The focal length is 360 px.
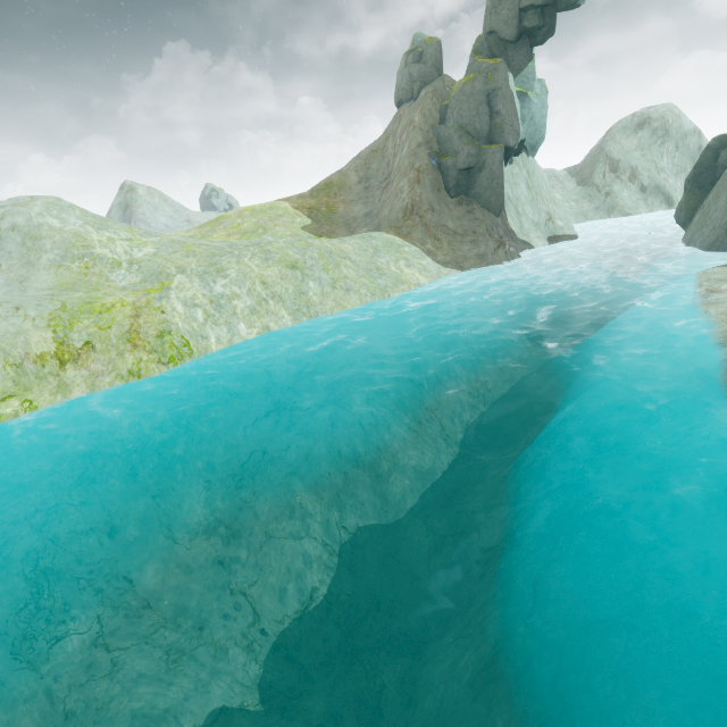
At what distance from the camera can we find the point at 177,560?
1148 cm

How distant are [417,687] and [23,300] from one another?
1997 centimetres

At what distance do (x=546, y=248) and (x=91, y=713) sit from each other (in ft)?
122

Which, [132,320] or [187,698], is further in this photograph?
[132,320]

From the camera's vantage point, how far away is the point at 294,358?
17.7 metres

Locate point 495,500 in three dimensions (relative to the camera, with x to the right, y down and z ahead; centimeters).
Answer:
(451, 466, 1238)

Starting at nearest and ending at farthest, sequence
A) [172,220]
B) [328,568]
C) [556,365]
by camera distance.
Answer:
[328,568] → [556,365] → [172,220]

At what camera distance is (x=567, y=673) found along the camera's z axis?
251 inches

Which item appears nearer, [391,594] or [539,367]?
[391,594]

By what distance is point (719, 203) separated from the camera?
69.9ft

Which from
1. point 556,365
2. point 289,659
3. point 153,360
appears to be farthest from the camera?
point 556,365

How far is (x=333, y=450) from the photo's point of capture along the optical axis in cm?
1419

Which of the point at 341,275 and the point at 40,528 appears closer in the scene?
the point at 40,528

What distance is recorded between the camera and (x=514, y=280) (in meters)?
27.4

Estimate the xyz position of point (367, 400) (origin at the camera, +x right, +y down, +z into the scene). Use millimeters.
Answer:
(172, 1600, 15758)

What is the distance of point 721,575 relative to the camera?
5582 mm

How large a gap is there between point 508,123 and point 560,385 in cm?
2304

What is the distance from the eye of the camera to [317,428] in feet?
47.0

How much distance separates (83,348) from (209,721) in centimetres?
1309

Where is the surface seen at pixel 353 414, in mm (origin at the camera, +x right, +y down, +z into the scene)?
(-398, 2082, 14969)

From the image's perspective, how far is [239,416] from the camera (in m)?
14.7

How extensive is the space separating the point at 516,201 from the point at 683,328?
24938mm

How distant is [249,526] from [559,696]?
9.68m
